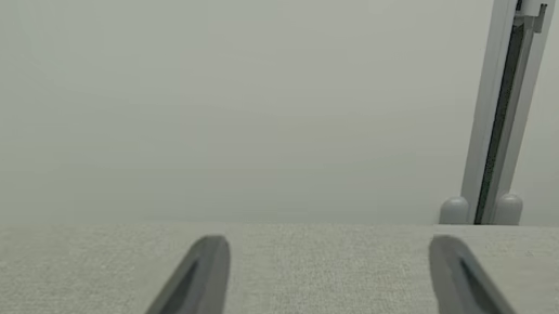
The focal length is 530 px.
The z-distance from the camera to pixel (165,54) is 68.5 cm.
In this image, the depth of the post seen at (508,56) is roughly 69.4 cm.
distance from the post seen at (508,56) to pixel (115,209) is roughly 57.3 cm
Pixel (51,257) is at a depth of 38.2 cm.
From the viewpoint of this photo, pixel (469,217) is 74.5 cm away.
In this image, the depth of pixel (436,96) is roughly 68.7 cm.
